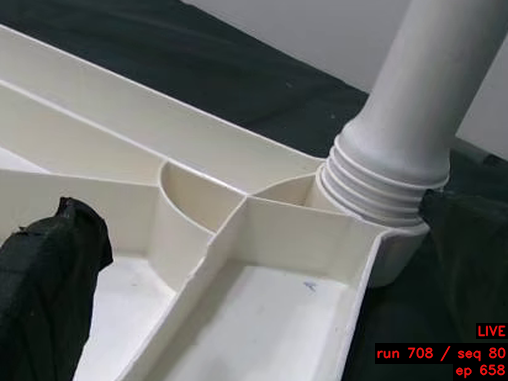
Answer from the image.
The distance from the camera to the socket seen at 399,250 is 0.236 meters.
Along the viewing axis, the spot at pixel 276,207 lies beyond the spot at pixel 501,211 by 0.138 meters.
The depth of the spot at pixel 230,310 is 0.207 meters.
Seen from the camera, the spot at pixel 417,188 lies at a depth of 0.223 meters.
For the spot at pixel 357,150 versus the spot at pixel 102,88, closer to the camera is the spot at pixel 357,150.
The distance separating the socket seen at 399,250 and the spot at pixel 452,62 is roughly 0.086 meters.
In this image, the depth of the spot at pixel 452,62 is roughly 0.205 meters.
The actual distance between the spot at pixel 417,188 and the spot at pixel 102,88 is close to 0.172 meters.
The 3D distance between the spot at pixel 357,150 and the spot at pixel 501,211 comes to 0.142 meters.
